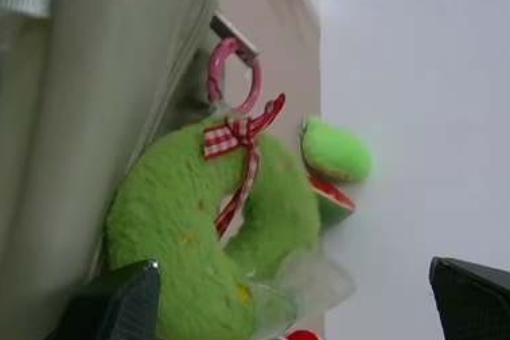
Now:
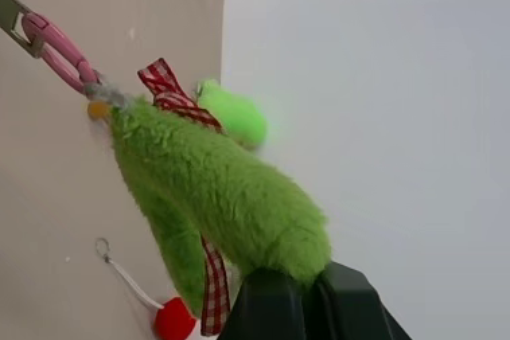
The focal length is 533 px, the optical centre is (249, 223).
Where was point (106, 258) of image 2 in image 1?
hidden
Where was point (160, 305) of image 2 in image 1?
[284, 338]
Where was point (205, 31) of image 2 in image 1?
[306, 70]
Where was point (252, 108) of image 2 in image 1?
[356, 142]
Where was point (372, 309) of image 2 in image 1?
on the gripper
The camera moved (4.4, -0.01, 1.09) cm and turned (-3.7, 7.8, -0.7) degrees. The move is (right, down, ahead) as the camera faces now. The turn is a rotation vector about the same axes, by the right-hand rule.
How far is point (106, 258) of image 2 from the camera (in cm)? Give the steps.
Match in image 1: hidden, so can't triangulate
Depth by eye ~ 43.5 cm
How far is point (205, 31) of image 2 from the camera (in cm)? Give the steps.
Match in image 1: (306, 70)
Lens distortion: small
Corrected for the turn = (306, 70) rotated by (3.7, -7.8, 0.7) degrees = (236, 33)
Shift in x = 236 - 205 = 31 px
Pixels from centre = 236 - 249 = -13 px
Depth = (focal length * move right - pixels from centre * move ahead) / shift = (533 * 4.4 - (-13) * 1.09) / 31 = (2345.2 - (-14.17)) / 31 = 2359.37 / 31 = 76.1 cm
